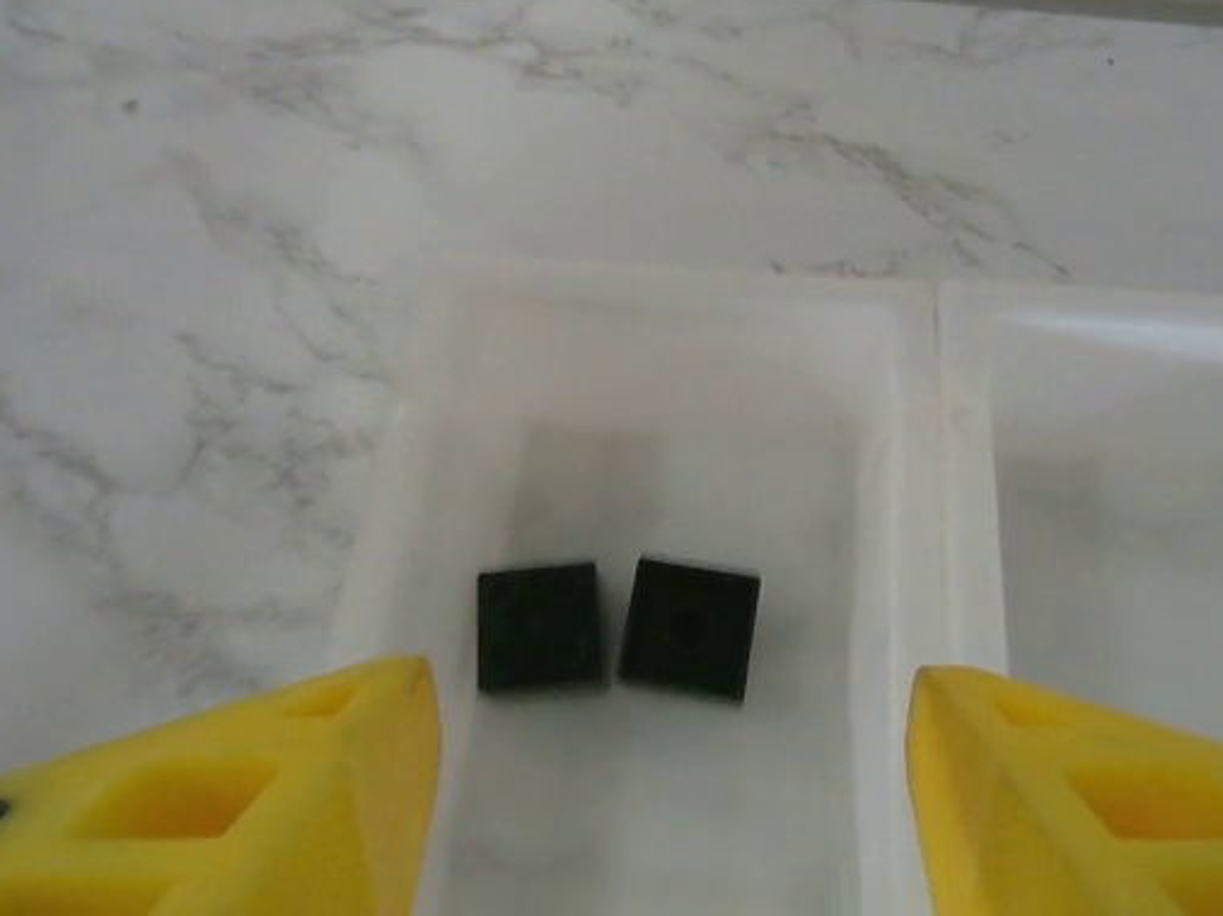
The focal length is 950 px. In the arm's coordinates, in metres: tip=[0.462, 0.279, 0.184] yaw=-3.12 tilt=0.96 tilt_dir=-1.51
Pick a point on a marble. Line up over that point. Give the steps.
Marble: at (189, 165)
Going straight down, the gripper lands at: (716, 827)
Error right in the image: about -0.189 m
Error up in the image: about 0.218 m
Image right, in the arm's axes = (cos(yaw), sin(yaw)) = (cos(-3.12), sin(-3.12)) = (-1.000, -0.022)
Image up, in the arm's axes = (-sin(yaw), cos(yaw)) = (0.022, -1.000)
Move = error right * image right + error up * image up = -0.189 * (-1.000, -0.022) + 0.218 * (0.022, -1.000) = (0.194, -0.214) m
Goal = tip + move = (0.462, 0.279) + (0.194, -0.214) = (0.656, 0.065) m
Distance to move = sqrt(0.194^2 + (-0.214)^2) = 0.289 m
Already lined up (within 0.02 m)? 0.289 >= 0.02, so no
